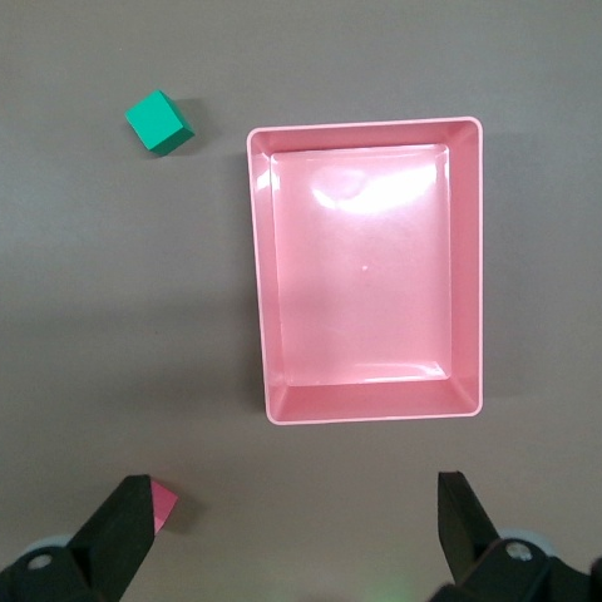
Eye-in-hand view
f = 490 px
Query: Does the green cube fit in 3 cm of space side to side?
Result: No
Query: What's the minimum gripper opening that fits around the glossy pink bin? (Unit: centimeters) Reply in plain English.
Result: About 24.7 cm across.
